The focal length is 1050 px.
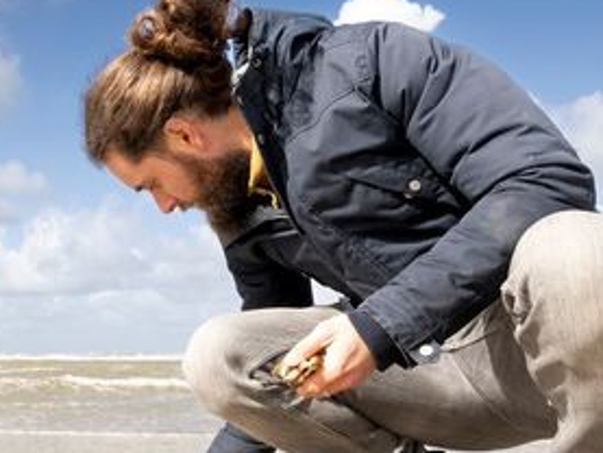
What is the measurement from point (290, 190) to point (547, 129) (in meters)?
0.53

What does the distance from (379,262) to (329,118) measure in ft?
1.11

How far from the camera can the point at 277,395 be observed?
278cm

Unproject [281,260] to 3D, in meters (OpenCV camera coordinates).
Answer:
(-0.06, 0.09, 2.99)

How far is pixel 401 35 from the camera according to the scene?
2333 mm

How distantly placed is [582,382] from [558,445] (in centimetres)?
16

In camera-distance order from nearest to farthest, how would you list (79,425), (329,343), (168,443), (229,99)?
1. (329,343)
2. (229,99)
3. (168,443)
4. (79,425)

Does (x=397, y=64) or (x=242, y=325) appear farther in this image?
(x=242, y=325)

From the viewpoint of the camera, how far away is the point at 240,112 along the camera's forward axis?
242 cm

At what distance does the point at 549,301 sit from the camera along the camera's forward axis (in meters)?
2.15

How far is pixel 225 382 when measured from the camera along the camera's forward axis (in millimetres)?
2791

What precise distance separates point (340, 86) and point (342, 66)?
51mm

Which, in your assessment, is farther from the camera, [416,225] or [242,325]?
[242,325]

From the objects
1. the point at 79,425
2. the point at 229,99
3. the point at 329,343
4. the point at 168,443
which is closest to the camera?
the point at 329,343

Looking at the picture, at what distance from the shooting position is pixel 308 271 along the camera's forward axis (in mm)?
2946

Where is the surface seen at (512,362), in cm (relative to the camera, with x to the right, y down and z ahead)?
(51, 34, 276)

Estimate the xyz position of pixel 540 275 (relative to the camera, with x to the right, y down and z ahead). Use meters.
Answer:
(0.44, 0.10, 2.13)

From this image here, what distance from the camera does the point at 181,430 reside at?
8599mm

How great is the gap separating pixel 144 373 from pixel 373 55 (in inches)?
800

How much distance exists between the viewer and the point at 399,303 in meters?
1.99

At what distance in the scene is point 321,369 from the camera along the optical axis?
2.00 m

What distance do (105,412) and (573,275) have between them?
918 cm

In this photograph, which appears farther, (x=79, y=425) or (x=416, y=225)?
(x=79, y=425)
